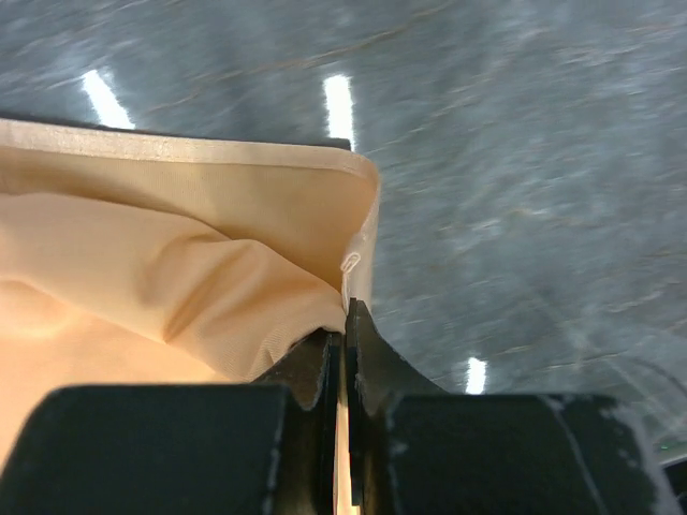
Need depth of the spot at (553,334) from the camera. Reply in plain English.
The spot at (553,334) is at a depth of 23.9 cm.
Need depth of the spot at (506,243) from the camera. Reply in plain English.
The spot at (506,243) is at a depth of 19.7 cm.
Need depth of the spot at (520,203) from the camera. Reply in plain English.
The spot at (520,203) is at a depth of 18.8 cm.
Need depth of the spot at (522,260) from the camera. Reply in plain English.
The spot at (522,260) is at a depth of 20.5 cm.
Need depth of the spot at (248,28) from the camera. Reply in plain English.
The spot at (248,28) is at a depth of 13.0 cm.
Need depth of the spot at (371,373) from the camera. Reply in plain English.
The spot at (371,373) is at a depth of 8.6 cm.
